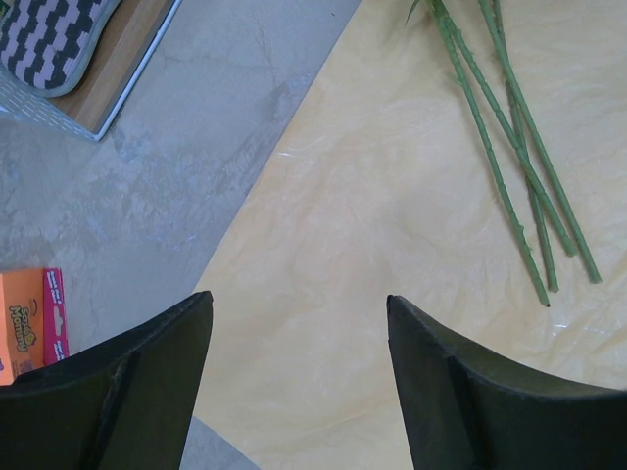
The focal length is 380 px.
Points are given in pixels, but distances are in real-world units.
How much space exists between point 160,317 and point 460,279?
241mm

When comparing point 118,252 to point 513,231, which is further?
point 118,252

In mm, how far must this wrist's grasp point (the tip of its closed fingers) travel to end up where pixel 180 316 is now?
48

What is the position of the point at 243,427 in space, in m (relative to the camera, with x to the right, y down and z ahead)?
(-0.067, 0.166, 0.332)

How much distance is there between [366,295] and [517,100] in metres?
0.19

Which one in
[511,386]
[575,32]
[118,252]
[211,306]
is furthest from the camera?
[118,252]

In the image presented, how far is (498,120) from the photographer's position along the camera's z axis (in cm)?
28.4

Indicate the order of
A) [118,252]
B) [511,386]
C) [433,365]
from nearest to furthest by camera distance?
[511,386] → [433,365] → [118,252]

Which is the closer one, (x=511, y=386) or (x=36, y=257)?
(x=511, y=386)

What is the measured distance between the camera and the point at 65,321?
1.171 feet

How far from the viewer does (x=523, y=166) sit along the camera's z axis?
0.28 metres

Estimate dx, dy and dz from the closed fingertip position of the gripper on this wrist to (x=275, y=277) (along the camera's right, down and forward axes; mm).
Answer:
(-29, 8, 171)

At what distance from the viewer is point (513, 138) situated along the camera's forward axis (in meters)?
0.28

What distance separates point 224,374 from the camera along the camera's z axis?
13.08 inches

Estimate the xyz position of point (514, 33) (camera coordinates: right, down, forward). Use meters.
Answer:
(0.144, -0.151, 0.279)

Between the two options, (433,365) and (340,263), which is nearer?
(433,365)

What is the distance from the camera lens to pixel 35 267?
0.36 metres

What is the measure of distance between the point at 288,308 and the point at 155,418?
0.737 ft

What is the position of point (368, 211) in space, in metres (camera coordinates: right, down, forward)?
(0.039, -0.021, 0.304)

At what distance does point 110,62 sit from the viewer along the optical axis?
1.054ft

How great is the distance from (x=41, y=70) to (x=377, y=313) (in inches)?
13.36

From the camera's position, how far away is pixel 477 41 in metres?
0.28

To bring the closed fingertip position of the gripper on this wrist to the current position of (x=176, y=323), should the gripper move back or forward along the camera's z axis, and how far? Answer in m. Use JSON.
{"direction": "back", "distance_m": 0.038}

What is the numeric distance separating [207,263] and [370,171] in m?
0.16

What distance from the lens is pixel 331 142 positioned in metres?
0.31

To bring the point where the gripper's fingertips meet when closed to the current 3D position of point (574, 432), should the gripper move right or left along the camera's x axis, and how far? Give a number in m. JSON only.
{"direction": "right", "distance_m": 0.040}

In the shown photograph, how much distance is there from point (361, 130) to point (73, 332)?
12.67 inches
